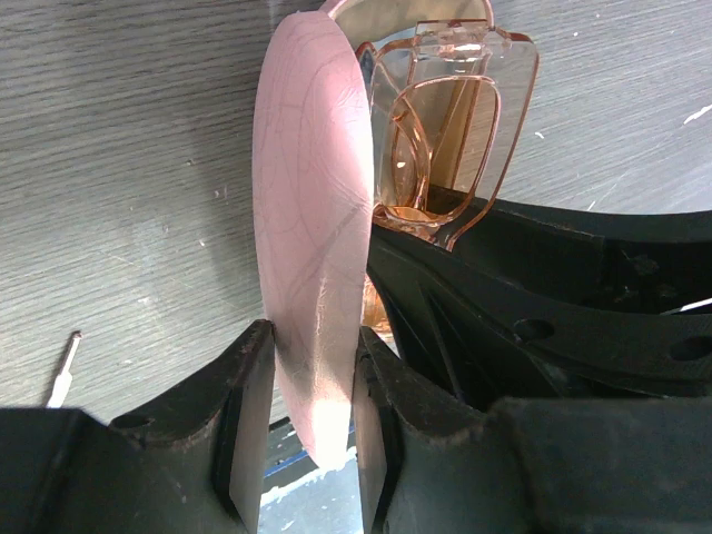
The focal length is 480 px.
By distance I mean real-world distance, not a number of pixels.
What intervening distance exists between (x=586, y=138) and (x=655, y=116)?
0.213 ft

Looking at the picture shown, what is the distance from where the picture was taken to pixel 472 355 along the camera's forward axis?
0.146 meters

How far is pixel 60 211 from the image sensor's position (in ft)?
0.448

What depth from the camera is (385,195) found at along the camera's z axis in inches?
6.60

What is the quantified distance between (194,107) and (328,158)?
0.068 meters

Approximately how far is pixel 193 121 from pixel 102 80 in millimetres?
28

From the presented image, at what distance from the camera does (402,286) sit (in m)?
0.164

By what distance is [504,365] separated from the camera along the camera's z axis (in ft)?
0.434

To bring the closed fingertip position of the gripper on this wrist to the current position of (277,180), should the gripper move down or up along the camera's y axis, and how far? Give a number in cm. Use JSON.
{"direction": "up", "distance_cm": 3.9}

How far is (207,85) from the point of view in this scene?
13.7 centimetres

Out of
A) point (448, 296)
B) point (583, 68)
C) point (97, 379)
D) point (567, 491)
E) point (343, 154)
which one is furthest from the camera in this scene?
point (583, 68)

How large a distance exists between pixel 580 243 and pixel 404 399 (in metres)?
0.093

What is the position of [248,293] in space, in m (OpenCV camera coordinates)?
(-0.048, 0.012, 0.211)

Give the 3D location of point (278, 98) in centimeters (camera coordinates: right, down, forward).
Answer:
(-1.7, -3.8, 10.7)

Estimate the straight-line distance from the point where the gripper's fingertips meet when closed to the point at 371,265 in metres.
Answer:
0.037

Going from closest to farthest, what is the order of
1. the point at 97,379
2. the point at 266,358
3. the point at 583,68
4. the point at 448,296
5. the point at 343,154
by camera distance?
the point at 343,154 < the point at 266,358 < the point at 448,296 < the point at 97,379 < the point at 583,68

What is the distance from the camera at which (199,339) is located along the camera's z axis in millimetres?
213

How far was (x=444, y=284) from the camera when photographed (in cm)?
14.4

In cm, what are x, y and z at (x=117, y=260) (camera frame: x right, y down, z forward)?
(-8.3, -0.2, 16.0)

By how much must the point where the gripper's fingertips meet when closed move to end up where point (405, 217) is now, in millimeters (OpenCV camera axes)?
(31, -36, 20)

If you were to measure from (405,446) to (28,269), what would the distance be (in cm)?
14.2

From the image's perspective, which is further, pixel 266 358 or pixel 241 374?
pixel 266 358

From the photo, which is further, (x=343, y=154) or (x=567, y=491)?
(x=343, y=154)

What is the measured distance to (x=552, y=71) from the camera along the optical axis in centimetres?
22.3

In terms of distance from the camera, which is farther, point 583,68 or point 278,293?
point 583,68

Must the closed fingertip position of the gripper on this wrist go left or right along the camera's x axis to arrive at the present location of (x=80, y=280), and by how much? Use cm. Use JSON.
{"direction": "left", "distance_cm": 8.0}
